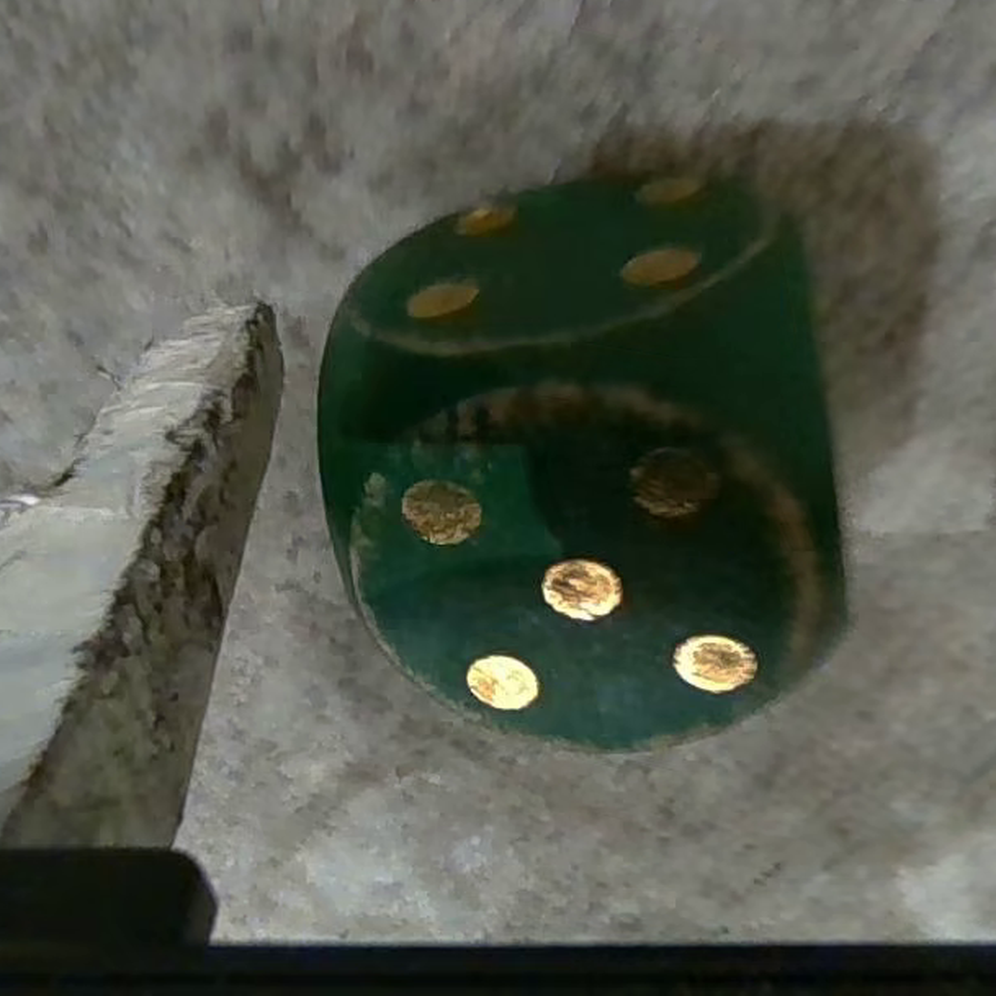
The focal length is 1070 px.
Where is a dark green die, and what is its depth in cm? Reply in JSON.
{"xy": [579, 473], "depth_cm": 9.6}
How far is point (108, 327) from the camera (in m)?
0.159
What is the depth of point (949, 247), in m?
0.134
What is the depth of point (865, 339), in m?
0.142
